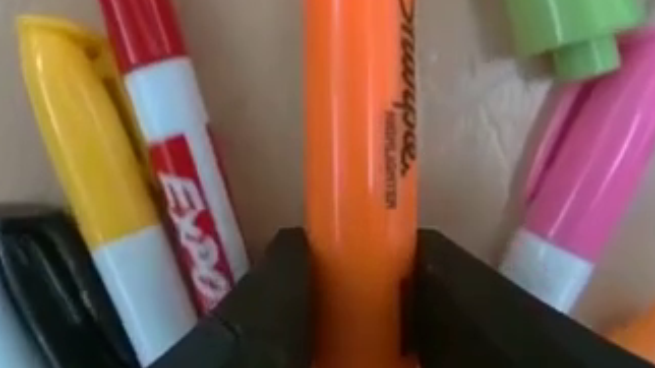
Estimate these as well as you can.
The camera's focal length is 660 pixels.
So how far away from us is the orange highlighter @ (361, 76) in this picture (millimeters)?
about 91 millimeters
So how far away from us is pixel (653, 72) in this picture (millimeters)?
about 102 millimeters
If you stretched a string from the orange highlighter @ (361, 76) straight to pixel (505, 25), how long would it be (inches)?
about 1.2 inches
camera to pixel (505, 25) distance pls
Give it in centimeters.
about 10.8 centimeters
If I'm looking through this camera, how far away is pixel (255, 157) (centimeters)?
about 11.1 centimeters
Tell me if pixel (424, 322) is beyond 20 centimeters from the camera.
nope
